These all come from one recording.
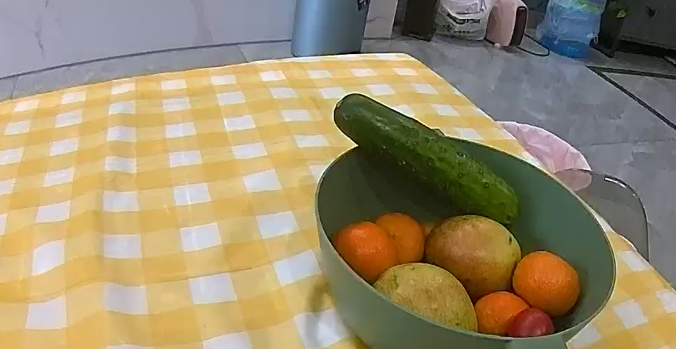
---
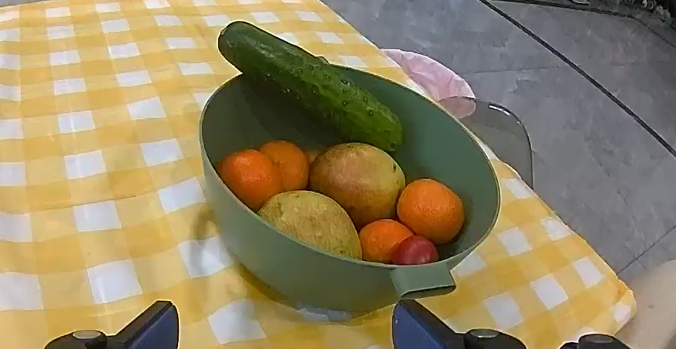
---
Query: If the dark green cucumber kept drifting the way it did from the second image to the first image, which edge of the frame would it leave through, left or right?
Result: right
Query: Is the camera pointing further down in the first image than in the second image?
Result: no
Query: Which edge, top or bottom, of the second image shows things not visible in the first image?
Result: bottom
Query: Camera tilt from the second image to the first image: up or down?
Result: up
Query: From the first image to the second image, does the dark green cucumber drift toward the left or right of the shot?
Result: left
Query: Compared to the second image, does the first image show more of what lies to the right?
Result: no
